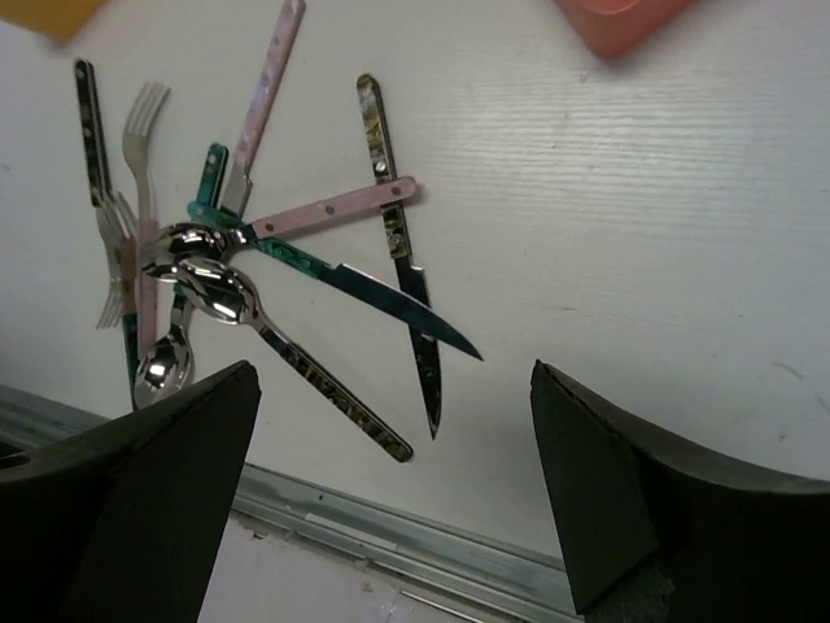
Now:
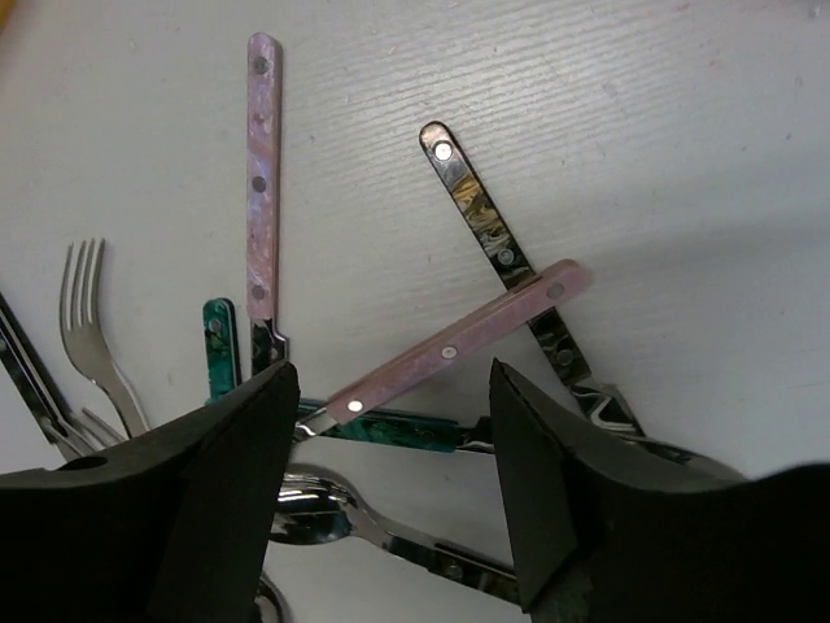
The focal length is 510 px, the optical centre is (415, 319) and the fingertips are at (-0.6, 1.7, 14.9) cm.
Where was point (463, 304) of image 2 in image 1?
[350, 186]
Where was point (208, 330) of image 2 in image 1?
[208, 161]
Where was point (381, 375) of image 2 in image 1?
[290, 214]
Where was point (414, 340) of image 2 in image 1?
[315, 199]
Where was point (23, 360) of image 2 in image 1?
[96, 146]
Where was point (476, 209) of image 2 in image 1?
[374, 133]
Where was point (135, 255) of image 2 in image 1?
[184, 102]
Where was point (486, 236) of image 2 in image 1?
[375, 151]
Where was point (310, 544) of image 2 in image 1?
[218, 317]
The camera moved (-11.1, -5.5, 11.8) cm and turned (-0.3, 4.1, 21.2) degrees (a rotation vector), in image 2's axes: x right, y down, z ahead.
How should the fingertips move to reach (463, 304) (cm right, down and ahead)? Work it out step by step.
In image 1: (350, 186)
Lens distortion: small
Corrected for the turn = (350, 186) rotated by (0.3, -4.1, -21.2) degrees = (268, 221)
Shift in x = 268 - 463 = -195 px
Pixels from centre = 268 - 415 = -147 px
Depth = (focal length * move right - pixels from centre * move ahead) / shift = (510 * (-11.1) - (-147) * 11.8) / (-195) = (-5661 - (-1734.6)) / (-195) = -3926.4 / (-195) = 20.1 cm
Right of the camera = (x - centre x) * depth / focal length = (463 - 415) * 20.1 / 510 = 1.9 cm
Down from the camera = (y - centre y) * depth / focal length = (304 - 319) * 20.1 / 510 = -0.6 cm
Offset = (right, down, depth) - fingertips = (1.9, -0.6, 20.1) - (-0.6, 1.7, 14.9) = (2.5, -2.3, 5.2) cm
Would the fingertips close on that exact spot? no
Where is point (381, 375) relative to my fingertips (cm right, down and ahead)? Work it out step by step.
In image 1: (290, 214)
Lens distortion: small
Corrected for the turn = (290, 214) rotated by (0.3, -4.1, -21.2) degrees = (220, 269)
Shift in x = 220 - 381 = -161 px
Pixels from centre = 220 - 415 = -195 px
Depth = (focal length * move right - pixels from centre * move ahead) / shift = (510 * (-11.1) - (-195) * 11.8) / (-161) = (-5661 - (-2301)) / (-161) = -3360 / (-161) = 20.9 cm
Right of the camera = (x - centre x) * depth / focal length = (381 - 415) * 20.9 / 510 = -1.4 cm
Down from the camera = (y - centre y) * depth / focal length = (375 - 319) * 20.9 / 510 = 2.3 cm
Offset = (right, down, depth) - fingertips = (-1.4, 2.3, 20.9) - (-0.6, 1.7, 14.9) = (-0.8, 0.6, 6.0) cm
Would the fingertips close on that exact spot? no
